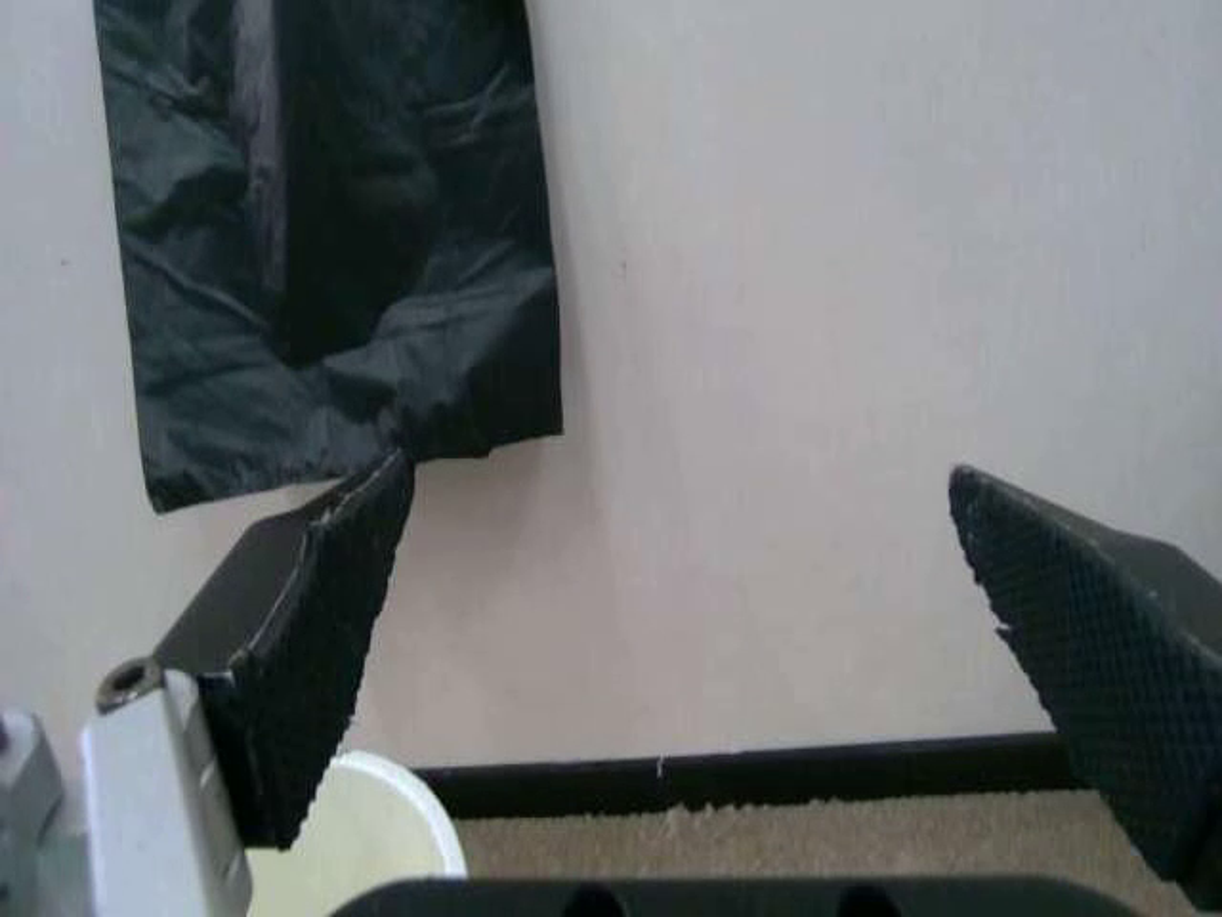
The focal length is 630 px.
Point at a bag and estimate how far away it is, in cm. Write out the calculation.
Location: (337, 228)
Edge pixels: (121, 257), (546, 212)
Size in pixels = √((546 − 121)² + (257 − 212)²) = 427 px
Physical size ≈ 29.1 cm
Depth = focal length × physical size / size in pixels = 630 × 29.1 / 427 = 42.9 cm
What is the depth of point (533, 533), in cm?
59.9
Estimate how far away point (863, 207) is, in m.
0.497
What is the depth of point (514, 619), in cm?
62.9
